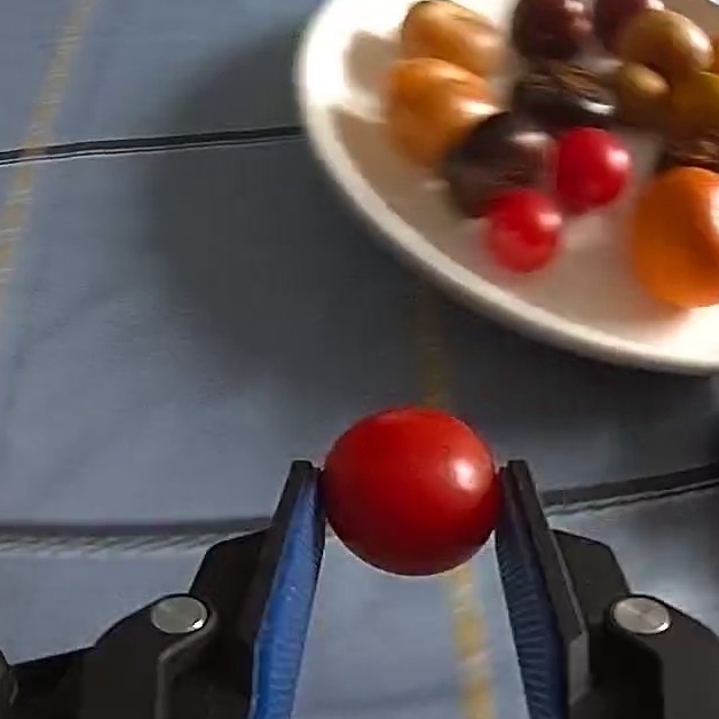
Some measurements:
1. In this photo, which edge of the red tomato seen at (407,483) faces toward the orange fruit seen at (693,220): right or left?
right
2. Suppose each object is pasted where the other one was. Is the orange fruit seen at (693,220) now to the right or left of the red tomato seen at (407,483)?
left
3. Which fits the blank to make this true, closer to or farther from: 'the red tomato seen at (407,483) is ___ the camera than the orange fruit seen at (693,220)'?
closer to
